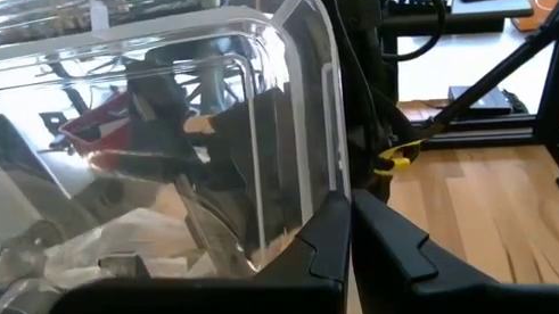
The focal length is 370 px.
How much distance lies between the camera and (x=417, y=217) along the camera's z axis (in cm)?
56.3

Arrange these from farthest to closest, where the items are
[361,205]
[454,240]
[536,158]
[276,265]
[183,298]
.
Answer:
[536,158] → [454,240] → [361,205] → [276,265] → [183,298]

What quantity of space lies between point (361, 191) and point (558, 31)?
590 millimetres

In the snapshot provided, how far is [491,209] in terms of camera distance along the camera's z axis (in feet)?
1.785

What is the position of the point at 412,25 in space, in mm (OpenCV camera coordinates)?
(339, -335, 903)

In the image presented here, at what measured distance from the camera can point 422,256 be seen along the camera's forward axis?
64 mm

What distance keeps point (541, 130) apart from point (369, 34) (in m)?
0.562

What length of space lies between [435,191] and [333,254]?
58.6 cm

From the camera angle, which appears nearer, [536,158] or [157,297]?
[157,297]

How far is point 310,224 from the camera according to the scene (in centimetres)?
8.1

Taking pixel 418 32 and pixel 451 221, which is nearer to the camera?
pixel 451 221

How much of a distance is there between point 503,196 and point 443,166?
0.110 metres

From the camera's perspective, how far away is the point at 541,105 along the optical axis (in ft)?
1.925

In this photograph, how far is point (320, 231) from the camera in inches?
3.04

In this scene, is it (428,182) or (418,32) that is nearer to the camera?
(428,182)

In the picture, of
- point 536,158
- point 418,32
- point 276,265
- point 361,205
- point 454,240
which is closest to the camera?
point 276,265

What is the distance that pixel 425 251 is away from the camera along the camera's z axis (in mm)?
66

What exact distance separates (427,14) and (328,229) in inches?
37.90

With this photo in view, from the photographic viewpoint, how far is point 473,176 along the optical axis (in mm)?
603

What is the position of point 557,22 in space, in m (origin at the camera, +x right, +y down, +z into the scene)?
(0.404, -0.196, 0.497)

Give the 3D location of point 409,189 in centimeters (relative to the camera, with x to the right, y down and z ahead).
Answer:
(22.1, 5.5, 61.3)

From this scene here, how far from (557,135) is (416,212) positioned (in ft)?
0.976

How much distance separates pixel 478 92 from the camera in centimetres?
59.0
